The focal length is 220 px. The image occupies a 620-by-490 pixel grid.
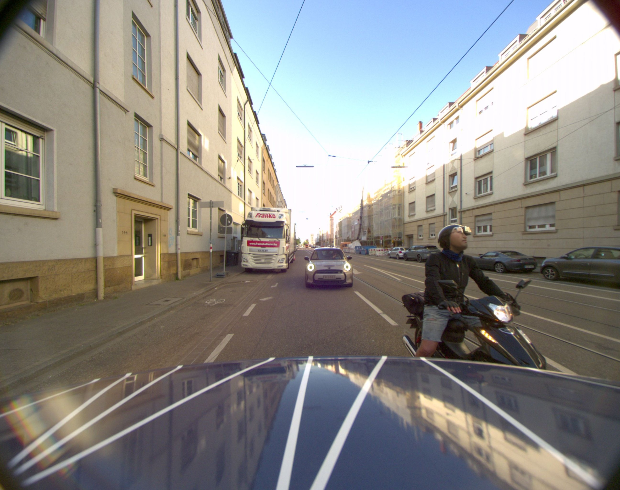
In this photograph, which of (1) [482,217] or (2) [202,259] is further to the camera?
(1) [482,217]

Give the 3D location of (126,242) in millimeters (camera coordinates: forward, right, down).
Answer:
(6516, -5540, -152)

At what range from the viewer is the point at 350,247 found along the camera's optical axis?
149 feet

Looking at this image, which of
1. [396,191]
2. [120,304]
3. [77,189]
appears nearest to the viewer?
[77,189]

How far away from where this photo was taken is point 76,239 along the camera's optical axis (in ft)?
16.7

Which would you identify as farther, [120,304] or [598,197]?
[598,197]

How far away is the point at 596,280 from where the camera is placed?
26.5 ft

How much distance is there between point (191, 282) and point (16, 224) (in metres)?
5.40

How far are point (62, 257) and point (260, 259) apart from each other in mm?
7255

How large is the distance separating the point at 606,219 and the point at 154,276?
20268 millimetres

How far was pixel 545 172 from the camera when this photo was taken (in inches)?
533

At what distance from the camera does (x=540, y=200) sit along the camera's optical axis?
13.5m

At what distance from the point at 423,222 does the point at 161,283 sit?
87.8ft

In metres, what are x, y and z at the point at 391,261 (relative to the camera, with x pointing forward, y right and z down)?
(22.69, 8.34, 1.42)

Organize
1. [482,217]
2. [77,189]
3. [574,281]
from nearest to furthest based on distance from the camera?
[77,189]
[574,281]
[482,217]

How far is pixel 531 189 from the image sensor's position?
13989 millimetres

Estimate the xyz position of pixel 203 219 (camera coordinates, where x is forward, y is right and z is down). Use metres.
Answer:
(11.64, -5.78, -1.47)

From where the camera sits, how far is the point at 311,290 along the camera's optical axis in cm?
786

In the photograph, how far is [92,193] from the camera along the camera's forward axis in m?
5.40

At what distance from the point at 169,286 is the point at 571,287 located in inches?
629

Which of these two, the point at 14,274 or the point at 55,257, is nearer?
the point at 14,274

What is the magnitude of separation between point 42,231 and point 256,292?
521 cm

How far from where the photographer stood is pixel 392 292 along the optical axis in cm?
743
